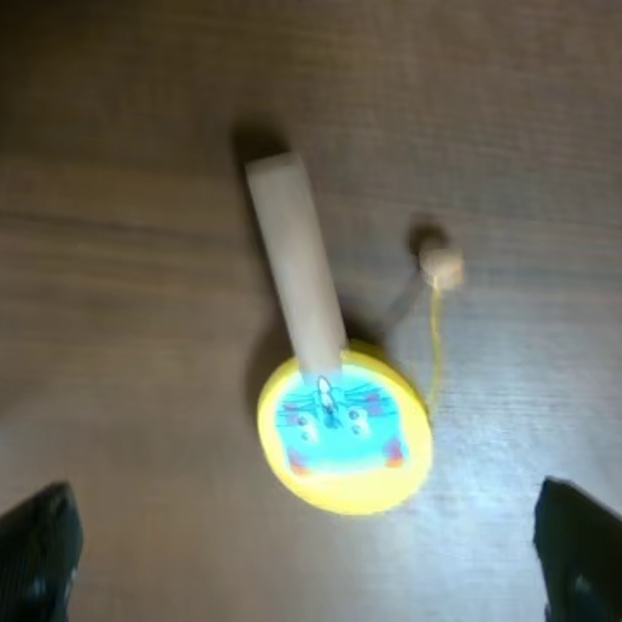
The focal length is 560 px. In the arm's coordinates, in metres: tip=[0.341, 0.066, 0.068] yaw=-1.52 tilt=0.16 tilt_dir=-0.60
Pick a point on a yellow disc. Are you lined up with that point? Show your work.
Yellow disc: pixel (342, 422)
Going straight down, the gripper lands at: (269, 348)
Gap right in the picture ≈ 0.020 m
Gap up in the picture ≈ -0.017 m
Picture right, in the arm's axes = (cos(yaw), sin(yaw)) = (cos(-1.52), sin(-1.52)) = (0.051, -0.999)
Picture up, in the arm's axes = (-sin(yaw), cos(yaw)) = (0.999, 0.051)
Move = gap right × picture right + gap up × picture up = 0.020 × (0.051, -0.999) + (-0.017) × (0.999, 0.051) = (-0.016, -0.021) m
New position = tip + move = (0.341, 0.066) + (-0.016, -0.021) = (0.325, 0.045) m
Length of the move = √((-0.016)² + (-0.021)²) = 0.026 m
Lined up (within 0.02 m)? 0.026 ≥ 0.02, so no
